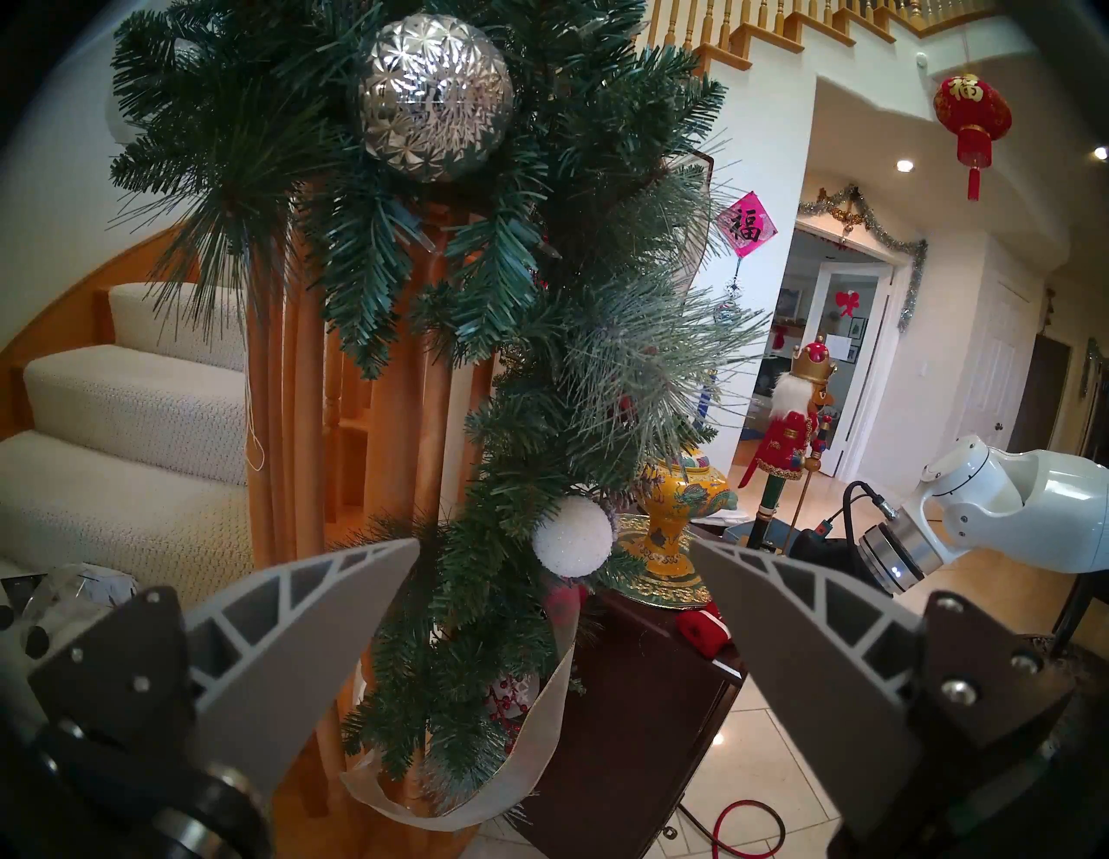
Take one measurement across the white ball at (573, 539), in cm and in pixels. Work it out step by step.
True size ≈ 6.7 cm
Edges: (546, 567), (603, 510)
Size in the image = √((603 - 546)² + (567 - 510)²) = 81 px
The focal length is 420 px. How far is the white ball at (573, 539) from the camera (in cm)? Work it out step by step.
Depth = focal length × true size / size in the image = 420 × 6.7 / 81 = 34.7 cm
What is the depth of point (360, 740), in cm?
33.6
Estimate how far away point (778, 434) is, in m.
0.628
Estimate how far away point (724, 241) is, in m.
1.749
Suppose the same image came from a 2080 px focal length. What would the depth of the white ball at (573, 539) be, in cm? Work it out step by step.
Depth = focal length × true size / size in the image = 2080 × 6.7 / 81 = 172.0 cm
